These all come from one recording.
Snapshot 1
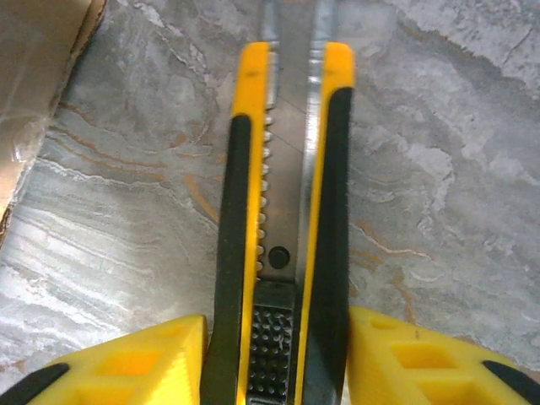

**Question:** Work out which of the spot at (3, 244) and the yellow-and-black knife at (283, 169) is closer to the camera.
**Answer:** the yellow-and-black knife at (283, 169)

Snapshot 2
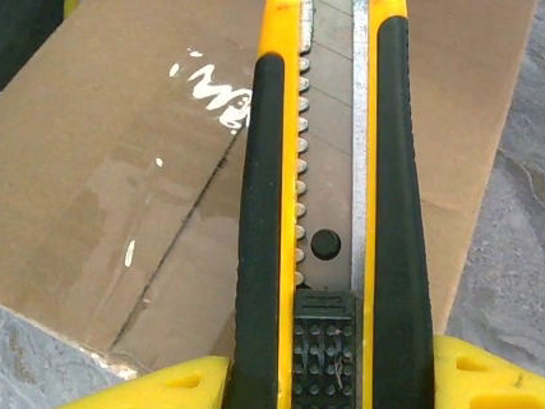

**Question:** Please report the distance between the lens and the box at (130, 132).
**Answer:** 0.136 meters

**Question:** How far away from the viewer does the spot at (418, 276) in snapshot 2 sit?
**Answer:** 0.079 meters

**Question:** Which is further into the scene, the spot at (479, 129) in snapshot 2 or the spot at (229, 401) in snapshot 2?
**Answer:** the spot at (479, 129) in snapshot 2

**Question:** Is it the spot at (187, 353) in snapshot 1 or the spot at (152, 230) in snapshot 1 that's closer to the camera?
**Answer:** the spot at (187, 353) in snapshot 1

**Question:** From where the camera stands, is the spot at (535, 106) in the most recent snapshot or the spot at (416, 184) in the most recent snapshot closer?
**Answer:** the spot at (416, 184) in the most recent snapshot

